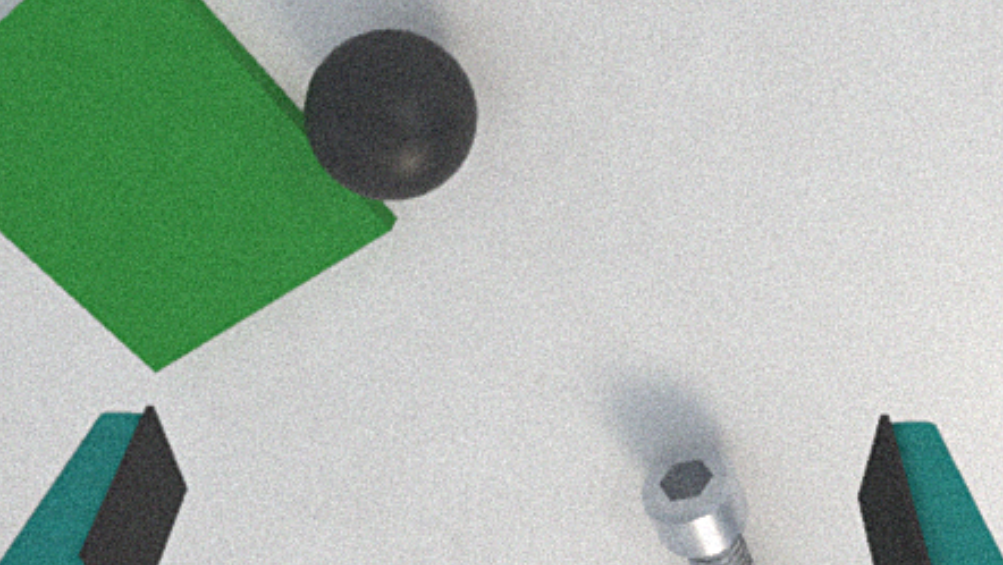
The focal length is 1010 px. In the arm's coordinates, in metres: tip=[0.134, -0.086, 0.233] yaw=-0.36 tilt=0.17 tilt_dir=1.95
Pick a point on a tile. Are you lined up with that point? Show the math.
Tile: pixel (137, 153)
Going straight down, the gripper lands at: (623, 33)
Offset right in the image ≈ -0.138 m
Offset up in the image ≈ -0.040 m
Image right, in the arm's axes = (cos(yaw), sin(yaw)) = (cos(-0.36), sin(-0.36)) = (0.936, -0.352)
Image up, in the arm's axes = (-sin(yaw), cos(yaw)) = (0.352, 0.936)
Move = offset right × image right + offset up × image up = -0.138 × (0.936, -0.352) + (-0.040) × (0.352, 0.936) = (-0.143, 0.011) m
Goal = tip + move = (0.134, -0.086) + (-0.143, 0.011) = (-0.009, -0.075) m
Length of the move = √((-0.143)² + 0.011²) = 0.143 m
Lined up (within 0.02 m)? 0.143 ≥ 0.02, so no
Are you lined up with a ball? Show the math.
Ball: pixel (391, 114)
Going straight down, the gripper lands at: (623, 33)
Offset right in the image ≈ -0.050 m
Offset up in the image ≈ -0.007 m
Image right, in the arm's axes = (cos(yaw), sin(yaw)) = (cos(-0.36), sin(-0.36)) = (0.936, -0.352)
Image up, in the arm's axes = (-sin(yaw), cos(yaw)) = (0.352, 0.936)
Move = offset right × image right + offset up × image up = -0.050 × (0.936, -0.352) + (-0.007) × (0.352, 0.936) = (-0.049, 0.011) m
Goal = tip + move = (0.134, -0.086) + (-0.049, 0.011) = (0.085, -0.075) m
Length of the move = √((-0.049)² + 0.011²) = 0.050 m
Lined up (within 0.02 m)? 0.050 ≥ 0.02, so no
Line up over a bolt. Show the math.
Bolt: pixel (709, 532)
Going straight down, the gripper lands at: (623, 33)
Offset right in the image ≈ 0.032 m
Offset up in the image ≈ -0.146 m
Image right, in the arm's axes = (cos(yaw), sin(yaw)) = (cos(-0.36), sin(-0.36)) = (0.936, -0.352)
Image up, in the arm's axes = (-sin(yaw), cos(yaw)) = (0.352, 0.936)
Move = offset right × image right + offset up × image up = 0.032 × (0.936, -0.352) + (-0.146) × (0.352, 0.936) = (-0.021, -0.148) m
Goal = tip + move = (0.134, -0.086) + (-0.021, -0.148) = (0.113, -0.234) m
Length of the move = √((-0.021)² + (-0.148)²) = 0.149 m
Lined up before the move (within 0.02 m)? 0.149 ≥ 0.02, so no
